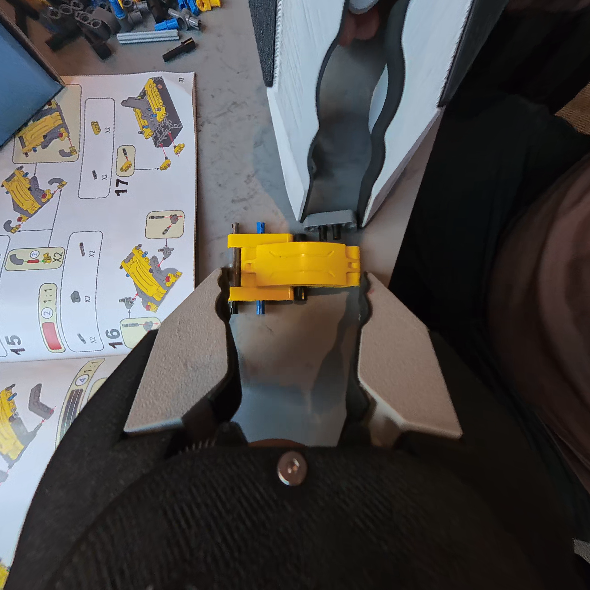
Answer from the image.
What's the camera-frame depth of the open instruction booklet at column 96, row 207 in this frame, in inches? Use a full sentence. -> The distance between the lens and the open instruction booklet at column 96, row 207 is 5.8 in.
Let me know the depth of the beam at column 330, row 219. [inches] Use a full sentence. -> The estimated depth of the beam at column 330, row 219 from the camera is 5.6 in.
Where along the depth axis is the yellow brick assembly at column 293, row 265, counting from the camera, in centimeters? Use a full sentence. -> The yellow brick assembly at column 293, row 265 is at a depth of 13.6 cm.
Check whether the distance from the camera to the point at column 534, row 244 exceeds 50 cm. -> No
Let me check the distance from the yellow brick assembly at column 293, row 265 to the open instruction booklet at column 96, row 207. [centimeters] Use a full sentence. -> The yellow brick assembly at column 293, row 265 and the open instruction booklet at column 96, row 207 sit about 12.3 cm from each other.
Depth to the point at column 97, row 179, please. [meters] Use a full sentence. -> The point at column 97, row 179 appears at a camera distance of 0.152 m.
